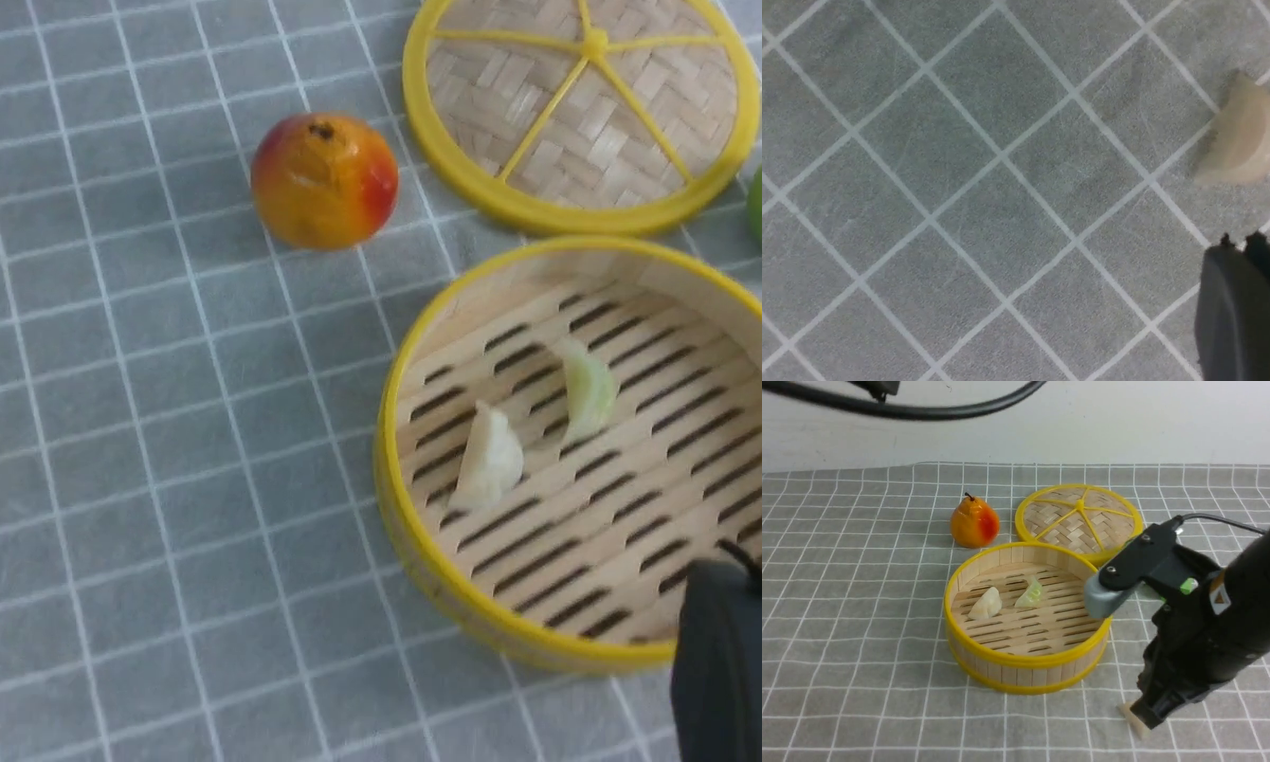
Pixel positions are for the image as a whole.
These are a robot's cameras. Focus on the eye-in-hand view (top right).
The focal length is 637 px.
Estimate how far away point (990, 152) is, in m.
0.265
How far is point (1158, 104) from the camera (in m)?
0.265
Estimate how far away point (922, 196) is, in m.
0.265
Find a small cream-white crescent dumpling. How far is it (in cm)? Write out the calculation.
Location: (1247, 132)
Edge pixels: (1228, 184), (1268, 91)
Span in the image = √((1268 − 1228)² + (184 − 91)²) = 101 px
Real span ≈ 4.0 cm
Distance = focal length × real span / span in the image = 637 × 4.0 / 101 = 25.2 cm
